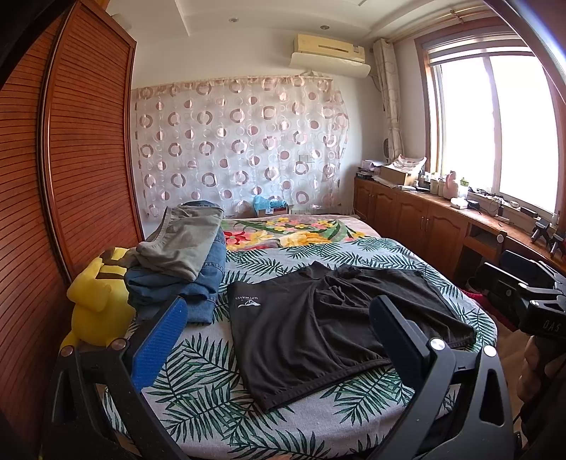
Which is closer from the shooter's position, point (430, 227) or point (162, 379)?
point (162, 379)

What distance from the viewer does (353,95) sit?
1.918 m

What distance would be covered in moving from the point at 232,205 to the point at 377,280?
1906 millimetres

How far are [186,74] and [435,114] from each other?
2.436 meters

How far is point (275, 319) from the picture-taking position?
33.2cm

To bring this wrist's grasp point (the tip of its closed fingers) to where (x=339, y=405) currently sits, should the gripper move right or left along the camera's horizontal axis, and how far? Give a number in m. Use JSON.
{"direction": "right", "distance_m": 0.073}

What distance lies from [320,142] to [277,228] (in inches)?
48.00

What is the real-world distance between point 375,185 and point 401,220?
1.537 ft

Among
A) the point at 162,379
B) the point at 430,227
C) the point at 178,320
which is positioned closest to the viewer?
the point at 178,320

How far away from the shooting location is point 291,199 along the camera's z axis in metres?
2.236

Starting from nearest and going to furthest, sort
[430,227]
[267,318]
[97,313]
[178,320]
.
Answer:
[178,320]
[267,318]
[97,313]
[430,227]

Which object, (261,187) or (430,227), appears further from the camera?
(261,187)

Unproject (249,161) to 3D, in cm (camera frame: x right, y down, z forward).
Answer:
(-26.6, -74.0, 203.7)

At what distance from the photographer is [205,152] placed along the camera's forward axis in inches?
75.54

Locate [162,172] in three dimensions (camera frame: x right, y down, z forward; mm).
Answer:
(-1140, -652, 1904)

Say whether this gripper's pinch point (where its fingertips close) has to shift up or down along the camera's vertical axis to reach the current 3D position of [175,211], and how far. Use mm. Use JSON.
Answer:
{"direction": "up", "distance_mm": 94}

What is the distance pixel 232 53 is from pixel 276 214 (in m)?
1.756

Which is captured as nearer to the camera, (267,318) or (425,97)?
(267,318)

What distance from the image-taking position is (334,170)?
2185mm

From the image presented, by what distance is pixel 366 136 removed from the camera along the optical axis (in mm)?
2107

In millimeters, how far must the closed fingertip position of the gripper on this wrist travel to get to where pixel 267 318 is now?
222

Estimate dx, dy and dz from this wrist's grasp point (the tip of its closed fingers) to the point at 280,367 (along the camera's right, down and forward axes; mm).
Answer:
(4, 133, 118)

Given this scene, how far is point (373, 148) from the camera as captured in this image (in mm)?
2167

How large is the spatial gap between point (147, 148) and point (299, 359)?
2274mm

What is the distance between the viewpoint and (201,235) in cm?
39.7

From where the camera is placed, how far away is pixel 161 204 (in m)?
2.019

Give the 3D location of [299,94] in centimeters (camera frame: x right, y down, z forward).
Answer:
(22.6, -143.8, 184.8)
